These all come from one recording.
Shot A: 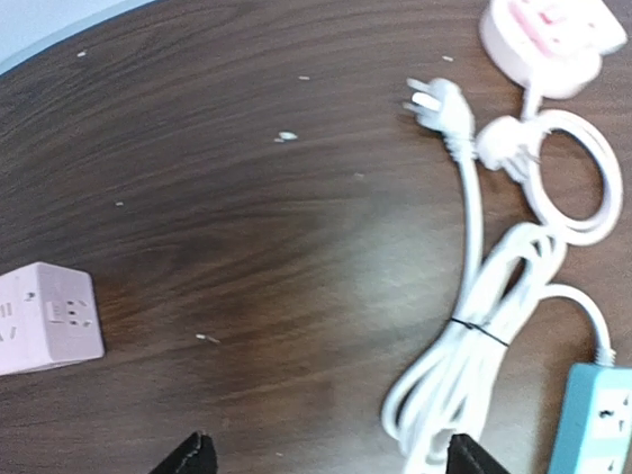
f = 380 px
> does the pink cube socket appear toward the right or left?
Left.
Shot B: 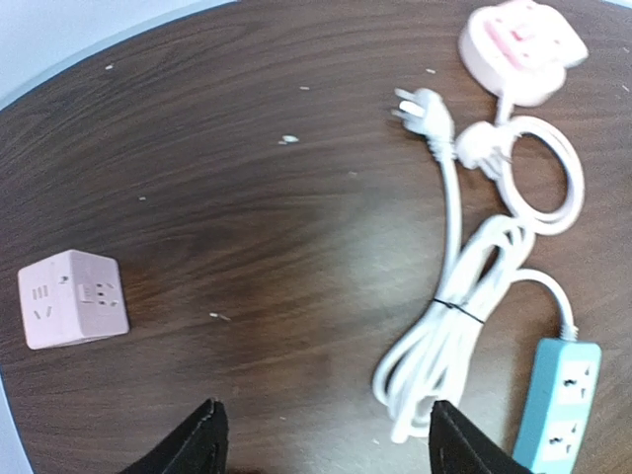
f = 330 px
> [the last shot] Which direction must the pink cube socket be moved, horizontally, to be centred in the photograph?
Right.
